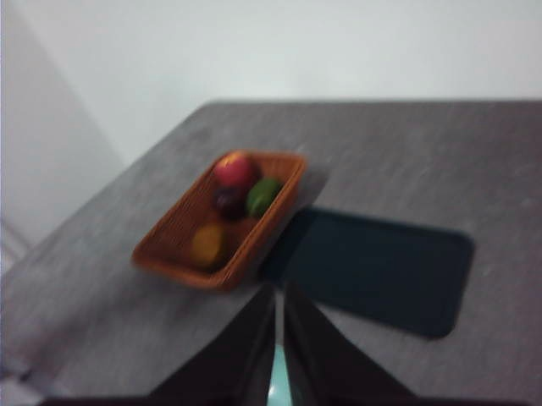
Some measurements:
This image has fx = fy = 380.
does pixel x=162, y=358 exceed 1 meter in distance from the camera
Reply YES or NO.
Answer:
NO
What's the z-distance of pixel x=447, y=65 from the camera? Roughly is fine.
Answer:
73 centimeters
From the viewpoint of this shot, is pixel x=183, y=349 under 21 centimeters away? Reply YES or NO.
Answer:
NO
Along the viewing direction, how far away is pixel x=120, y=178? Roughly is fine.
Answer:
92 centimeters
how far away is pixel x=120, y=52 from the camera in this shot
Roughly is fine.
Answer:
112 centimeters
